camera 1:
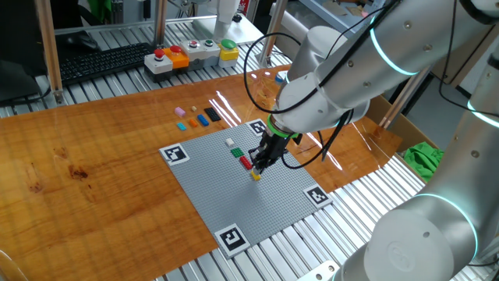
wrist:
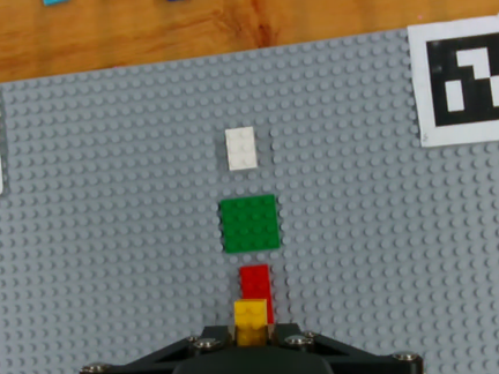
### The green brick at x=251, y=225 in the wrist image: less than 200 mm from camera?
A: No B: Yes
A: No

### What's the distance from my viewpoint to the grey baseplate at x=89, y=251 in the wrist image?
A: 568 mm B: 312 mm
B: 312 mm

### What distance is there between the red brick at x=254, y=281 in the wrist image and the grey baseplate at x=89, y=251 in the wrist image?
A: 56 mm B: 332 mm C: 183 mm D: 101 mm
D: 101 mm

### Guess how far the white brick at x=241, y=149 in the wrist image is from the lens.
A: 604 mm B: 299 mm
B: 299 mm

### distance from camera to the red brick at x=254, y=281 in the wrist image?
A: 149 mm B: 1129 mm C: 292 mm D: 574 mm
C: 292 mm

